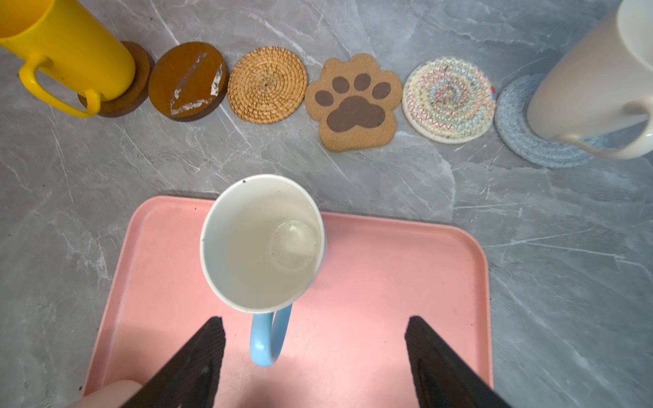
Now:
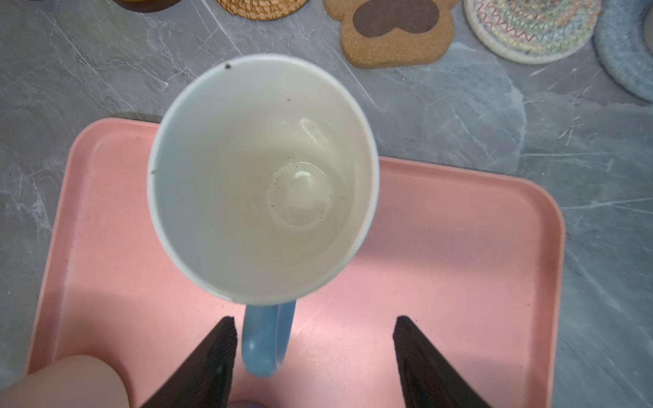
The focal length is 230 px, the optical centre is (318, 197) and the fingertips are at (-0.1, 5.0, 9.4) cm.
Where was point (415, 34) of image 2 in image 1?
[369, 129]
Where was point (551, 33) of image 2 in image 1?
[463, 123]
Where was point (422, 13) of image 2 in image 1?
[373, 115]
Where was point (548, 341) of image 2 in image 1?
[487, 354]
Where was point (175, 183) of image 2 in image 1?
[214, 244]
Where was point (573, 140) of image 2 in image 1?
[490, 195]
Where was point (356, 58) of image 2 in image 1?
[330, 146]
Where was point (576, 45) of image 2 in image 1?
[482, 130]
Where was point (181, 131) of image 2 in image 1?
[220, 215]
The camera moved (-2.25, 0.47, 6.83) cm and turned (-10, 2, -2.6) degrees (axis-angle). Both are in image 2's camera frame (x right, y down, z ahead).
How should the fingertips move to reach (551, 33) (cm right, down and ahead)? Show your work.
Match in image 1: (463, 123)
Lens distortion: small
With the camera's turn undone = (463, 123) rotated by (10, -2, 2.6) degrees = (466, 85)
Disparity in x = 466 - 551 = -85 px
Pixels from centre = 466 - 318 = 148 px
Depth = (focal length * move right - pixels from centre * move ahead) / disparity = (230 * (-2.25) - 148 * 6.83) / (-85) = (-517.5 - 1010.84) / (-85) = -1528.34 / (-85) = 18.0 cm
Right of the camera ~ 18.3 cm
Down from the camera ~ -12.1 cm
From the fingertips = (right, down, depth) - fingertips = (18.3, -12.1, 18.0) - (-0.1, 5.0, 9.4) = (18.4, -17.1, 8.6) cm
Between the fingers? no
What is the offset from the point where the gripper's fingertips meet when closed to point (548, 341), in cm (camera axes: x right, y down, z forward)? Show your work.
Match in image 1: (487, 354)
Lens distortion: small
With the camera's turn undone = (487, 354) rotated by (10, -2, 2.6) degrees = (454, 304)
Disparity in x = 454 - 548 = -94 px
Pixels from centre = 454 - 318 = 136 px
Depth = (focal length * move right - pixels from centre * move ahead) / disparity = (230 * (-2.25) - 136 * 6.83) / (-94) = (-517.5 - 928.88) / (-94) = -1446.38 / (-94) = 15.4 cm
Right of the camera ~ 15.5 cm
Down from the camera ~ 9.1 cm
From the fingertips = (right, down, depth) - fingertips = (15.5, 9.1, 15.4) - (-0.1, 5.0, 9.4) = (15.6, 4.1, 6.0) cm
Between the fingers? no
